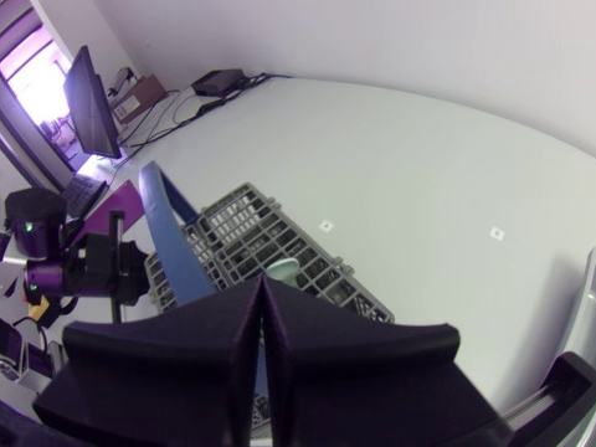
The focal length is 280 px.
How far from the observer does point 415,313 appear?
274 mm

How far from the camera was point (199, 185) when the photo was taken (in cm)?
56.5

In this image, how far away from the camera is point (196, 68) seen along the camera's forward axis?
1.206 meters

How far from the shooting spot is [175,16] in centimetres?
92.1

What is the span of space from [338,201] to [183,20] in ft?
3.682

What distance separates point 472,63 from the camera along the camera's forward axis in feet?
1.254

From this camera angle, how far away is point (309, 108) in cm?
61.8

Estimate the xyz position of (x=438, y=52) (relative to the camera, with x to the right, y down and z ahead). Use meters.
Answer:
(0.281, -0.316, 0.418)

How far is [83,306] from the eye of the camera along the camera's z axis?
17.41 inches

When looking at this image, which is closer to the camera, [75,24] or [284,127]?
[284,127]

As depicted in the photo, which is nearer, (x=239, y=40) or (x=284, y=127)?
(x=284, y=127)

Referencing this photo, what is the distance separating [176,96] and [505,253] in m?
1.374

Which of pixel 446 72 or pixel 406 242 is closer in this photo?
pixel 406 242

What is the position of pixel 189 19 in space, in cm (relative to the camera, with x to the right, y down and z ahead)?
(-42.7, -84.9, 88.1)

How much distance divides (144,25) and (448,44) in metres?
1.660

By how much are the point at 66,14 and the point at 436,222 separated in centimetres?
290.8

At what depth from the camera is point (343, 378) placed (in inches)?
1.63
